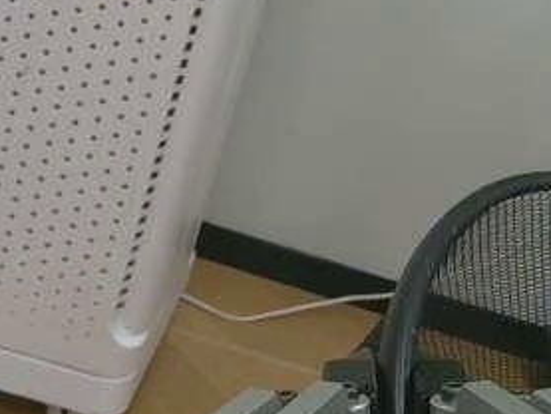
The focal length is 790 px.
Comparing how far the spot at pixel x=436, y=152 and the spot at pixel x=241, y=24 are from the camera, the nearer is the spot at pixel x=241, y=24.
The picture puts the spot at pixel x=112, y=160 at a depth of 0.643 m.
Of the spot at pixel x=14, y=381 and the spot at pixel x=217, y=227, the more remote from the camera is the spot at pixel x=217, y=227.
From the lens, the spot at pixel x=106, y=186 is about 0.650 m away.
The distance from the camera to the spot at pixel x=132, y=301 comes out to 0.688 m.
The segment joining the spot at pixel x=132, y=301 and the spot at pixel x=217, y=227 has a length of 0.513 m.
